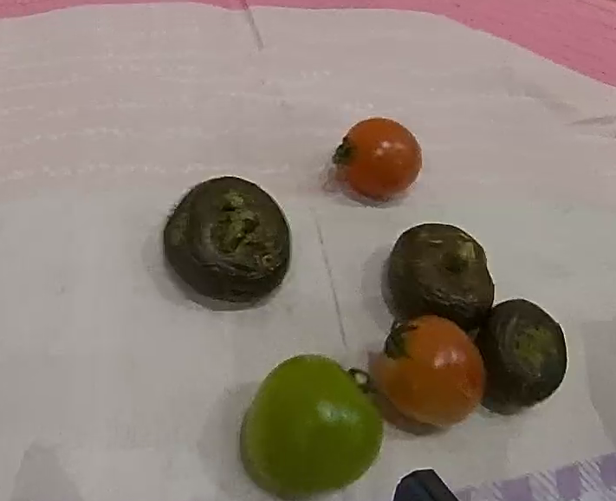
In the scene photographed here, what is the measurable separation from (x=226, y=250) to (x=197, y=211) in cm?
1.6

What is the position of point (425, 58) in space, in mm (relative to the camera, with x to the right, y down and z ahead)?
(69, -105, 278)

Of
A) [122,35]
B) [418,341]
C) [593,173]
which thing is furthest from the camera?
[593,173]

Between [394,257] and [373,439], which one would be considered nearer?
[373,439]

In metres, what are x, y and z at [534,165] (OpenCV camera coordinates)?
(0.117, -0.045, 0.254)

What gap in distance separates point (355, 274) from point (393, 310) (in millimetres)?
19

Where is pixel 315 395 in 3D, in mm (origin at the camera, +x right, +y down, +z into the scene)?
(3, 35, 129)

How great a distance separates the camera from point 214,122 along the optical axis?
0.217m

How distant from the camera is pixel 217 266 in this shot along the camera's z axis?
0.522 ft

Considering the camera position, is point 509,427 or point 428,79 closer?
point 509,427

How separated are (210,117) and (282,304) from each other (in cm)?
9.0

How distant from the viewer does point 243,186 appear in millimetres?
170

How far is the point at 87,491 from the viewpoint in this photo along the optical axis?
129 millimetres

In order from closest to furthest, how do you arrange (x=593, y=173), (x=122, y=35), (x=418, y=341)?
(x=418, y=341) < (x=122, y=35) < (x=593, y=173)

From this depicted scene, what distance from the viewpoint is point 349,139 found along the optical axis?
201 millimetres

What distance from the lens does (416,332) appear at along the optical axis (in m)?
0.156

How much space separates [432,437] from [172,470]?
0.277ft

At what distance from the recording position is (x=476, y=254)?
7.19 inches

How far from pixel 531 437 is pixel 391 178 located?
0.108m

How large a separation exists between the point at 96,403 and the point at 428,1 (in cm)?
31.4

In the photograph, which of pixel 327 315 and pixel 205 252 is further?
pixel 327 315

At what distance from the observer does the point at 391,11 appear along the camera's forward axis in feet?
0.962

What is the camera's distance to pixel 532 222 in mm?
232
